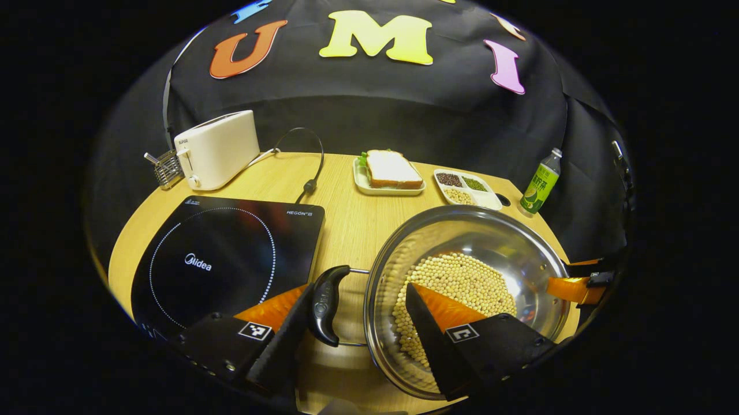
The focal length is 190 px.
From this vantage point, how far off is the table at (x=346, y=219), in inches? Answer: Roughly 10.9 inches.
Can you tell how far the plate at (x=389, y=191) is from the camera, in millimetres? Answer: Roughly 325 millimetres.
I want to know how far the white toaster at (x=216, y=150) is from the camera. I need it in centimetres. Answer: Roughly 25.5 centimetres.
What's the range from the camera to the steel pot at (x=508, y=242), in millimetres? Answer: Roughly 196 millimetres.
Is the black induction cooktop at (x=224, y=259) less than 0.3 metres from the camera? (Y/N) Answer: Y.
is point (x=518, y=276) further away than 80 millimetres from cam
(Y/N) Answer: Y.
